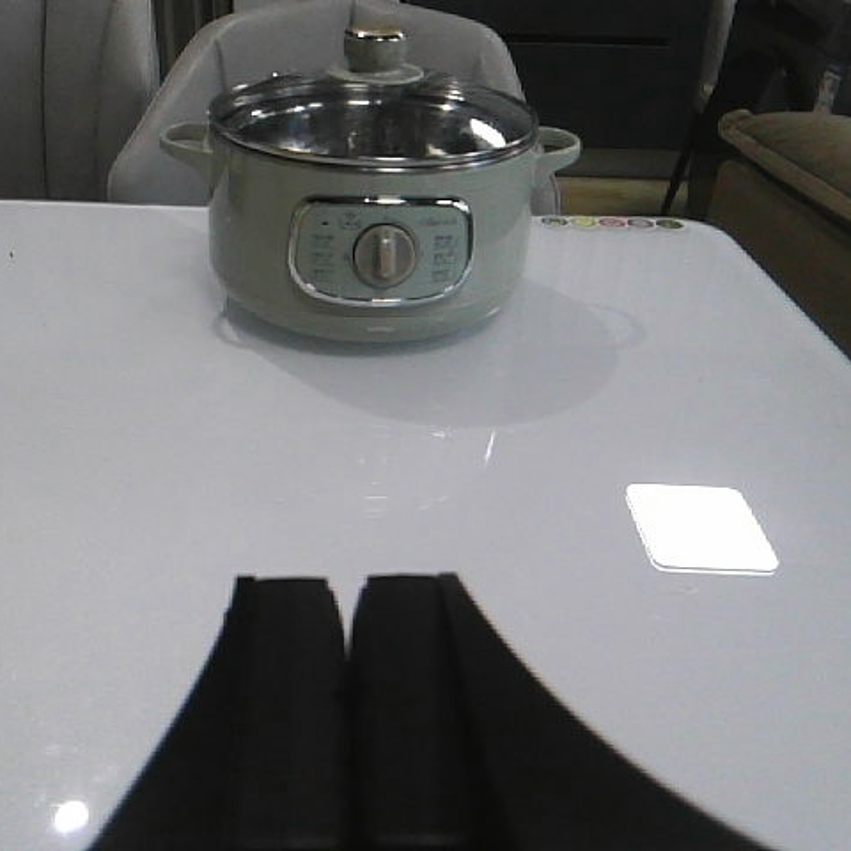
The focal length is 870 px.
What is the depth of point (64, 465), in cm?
50.3
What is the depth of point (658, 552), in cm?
44.7
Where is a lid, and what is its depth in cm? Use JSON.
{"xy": [382, 119], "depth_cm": 61.4}
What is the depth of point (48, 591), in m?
0.419
